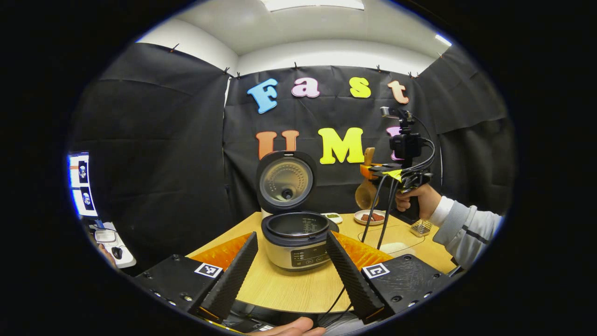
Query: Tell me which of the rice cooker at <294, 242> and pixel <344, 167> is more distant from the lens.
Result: pixel <344, 167>
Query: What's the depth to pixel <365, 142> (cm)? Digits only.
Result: 105.2
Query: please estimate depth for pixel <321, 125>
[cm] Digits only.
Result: 108.4
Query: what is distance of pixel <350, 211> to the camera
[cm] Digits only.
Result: 104.8
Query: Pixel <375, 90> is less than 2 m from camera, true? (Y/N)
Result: Y
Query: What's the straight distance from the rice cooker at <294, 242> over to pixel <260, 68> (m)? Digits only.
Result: 1.561
